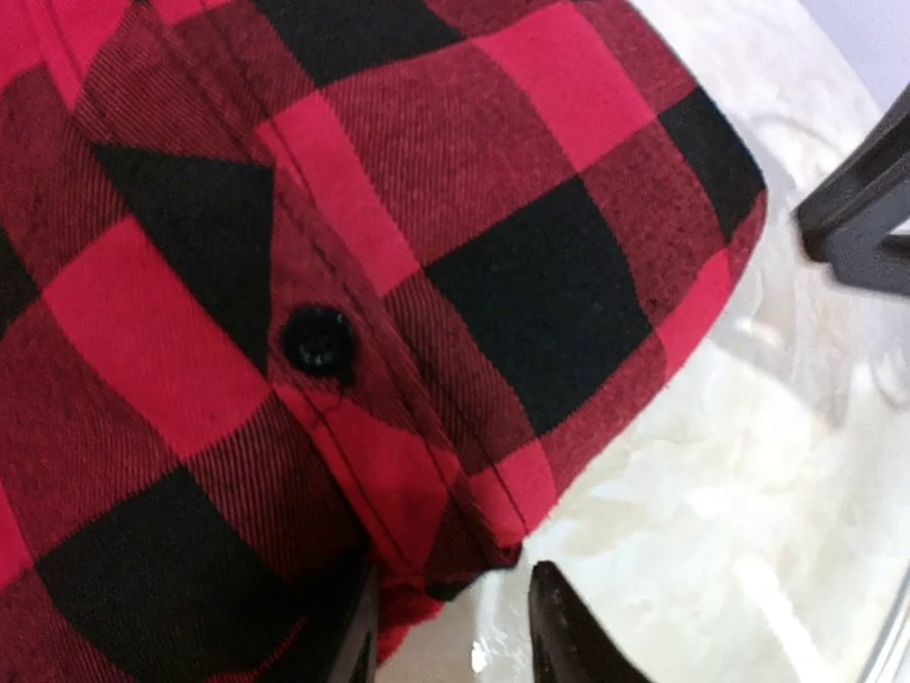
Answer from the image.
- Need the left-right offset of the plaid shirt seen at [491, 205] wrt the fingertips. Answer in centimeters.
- right 0.7 cm
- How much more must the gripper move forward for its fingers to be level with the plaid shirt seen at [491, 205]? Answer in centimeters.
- 2.9 cm
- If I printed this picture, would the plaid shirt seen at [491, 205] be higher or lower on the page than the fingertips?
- higher
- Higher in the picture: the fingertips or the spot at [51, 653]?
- the fingertips
